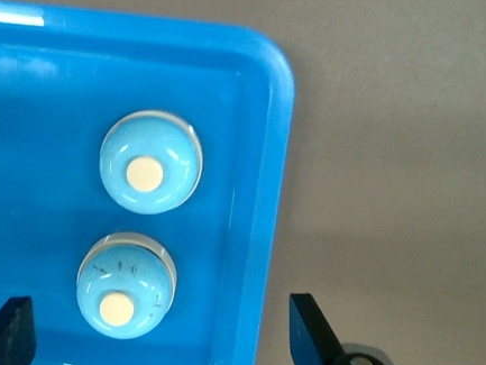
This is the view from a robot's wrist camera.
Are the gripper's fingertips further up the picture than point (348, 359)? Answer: yes
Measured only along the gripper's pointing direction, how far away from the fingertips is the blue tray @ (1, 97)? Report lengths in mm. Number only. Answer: 124
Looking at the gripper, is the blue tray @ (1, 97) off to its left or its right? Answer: left
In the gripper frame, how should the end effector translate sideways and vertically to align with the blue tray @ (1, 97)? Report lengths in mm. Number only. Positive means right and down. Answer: (-109, -76)
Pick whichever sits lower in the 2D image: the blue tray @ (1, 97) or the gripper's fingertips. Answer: the gripper's fingertips
